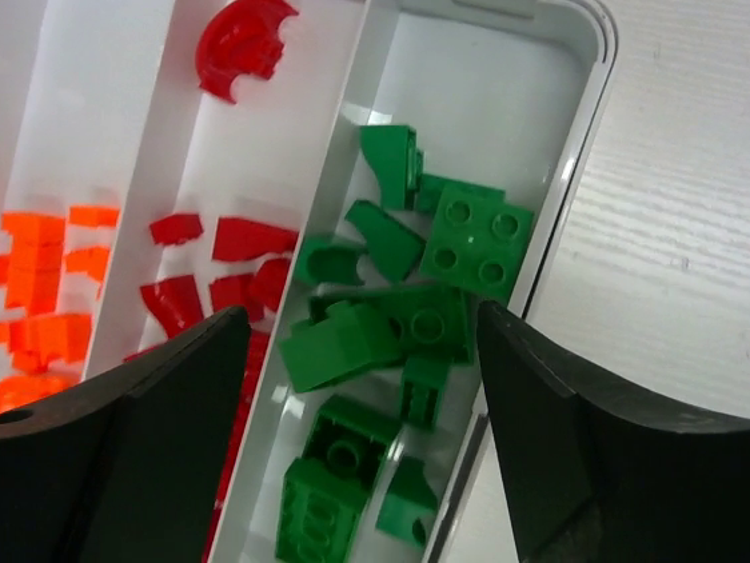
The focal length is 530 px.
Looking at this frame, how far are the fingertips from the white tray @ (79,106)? My estimate: 0.200 m.
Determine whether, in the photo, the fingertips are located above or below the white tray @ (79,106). In the photo, the fingertips are below the white tray @ (79,106).
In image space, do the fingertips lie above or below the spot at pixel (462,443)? In the image, the fingertips are above the spot at pixel (462,443).
